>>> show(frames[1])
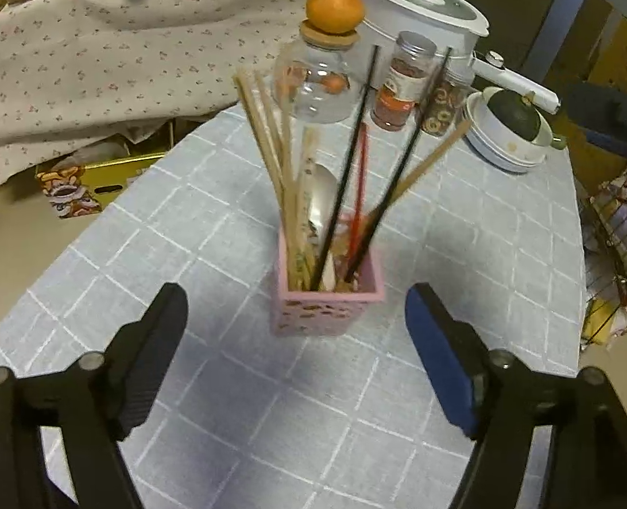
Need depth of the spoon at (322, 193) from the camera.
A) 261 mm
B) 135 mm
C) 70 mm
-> A
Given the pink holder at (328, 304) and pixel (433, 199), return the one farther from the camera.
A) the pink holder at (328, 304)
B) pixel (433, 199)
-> B
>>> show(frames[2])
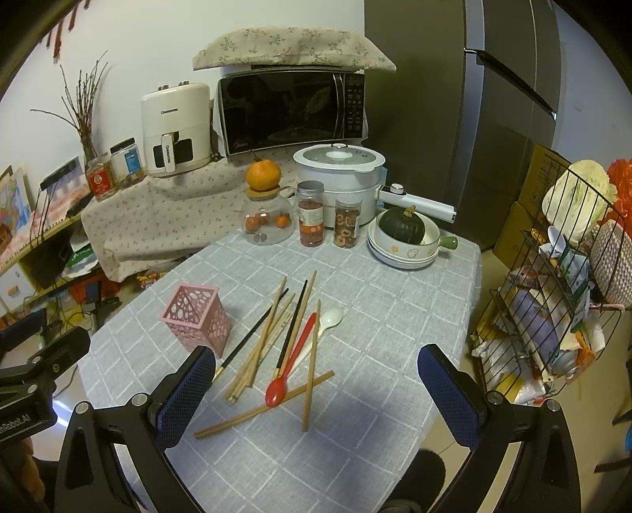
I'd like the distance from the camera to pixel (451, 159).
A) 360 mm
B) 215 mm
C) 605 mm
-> C
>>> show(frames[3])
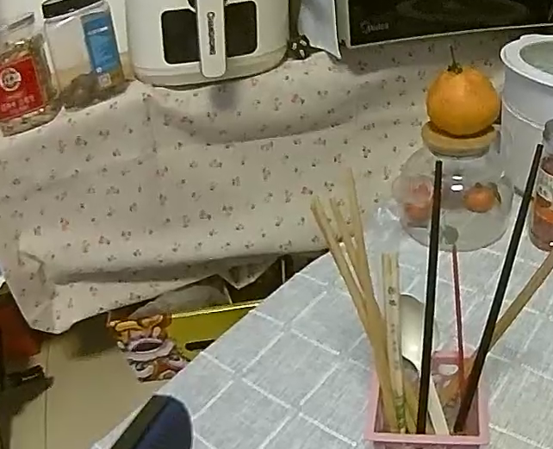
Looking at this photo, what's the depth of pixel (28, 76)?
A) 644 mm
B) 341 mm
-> A
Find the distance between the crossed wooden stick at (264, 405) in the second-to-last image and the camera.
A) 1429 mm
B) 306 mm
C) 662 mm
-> B
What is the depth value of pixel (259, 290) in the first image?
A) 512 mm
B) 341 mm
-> B
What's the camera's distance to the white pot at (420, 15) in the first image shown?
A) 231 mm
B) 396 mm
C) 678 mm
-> B
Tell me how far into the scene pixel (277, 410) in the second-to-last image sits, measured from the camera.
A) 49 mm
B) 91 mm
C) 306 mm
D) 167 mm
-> C
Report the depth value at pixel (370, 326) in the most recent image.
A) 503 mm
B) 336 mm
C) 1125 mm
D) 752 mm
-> B
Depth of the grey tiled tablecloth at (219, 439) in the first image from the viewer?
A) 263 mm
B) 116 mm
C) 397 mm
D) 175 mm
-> A
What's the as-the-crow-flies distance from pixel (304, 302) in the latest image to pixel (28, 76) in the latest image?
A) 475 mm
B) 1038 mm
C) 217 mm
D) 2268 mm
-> A
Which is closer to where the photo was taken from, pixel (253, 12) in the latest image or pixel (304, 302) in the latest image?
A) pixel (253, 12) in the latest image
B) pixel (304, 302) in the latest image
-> B
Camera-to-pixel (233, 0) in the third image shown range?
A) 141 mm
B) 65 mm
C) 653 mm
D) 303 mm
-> C
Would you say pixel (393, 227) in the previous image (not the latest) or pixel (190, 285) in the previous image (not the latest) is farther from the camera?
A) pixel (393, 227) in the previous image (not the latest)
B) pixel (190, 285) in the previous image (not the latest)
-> A
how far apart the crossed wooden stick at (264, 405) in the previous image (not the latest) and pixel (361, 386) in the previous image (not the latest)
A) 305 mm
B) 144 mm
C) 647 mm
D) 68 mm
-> B
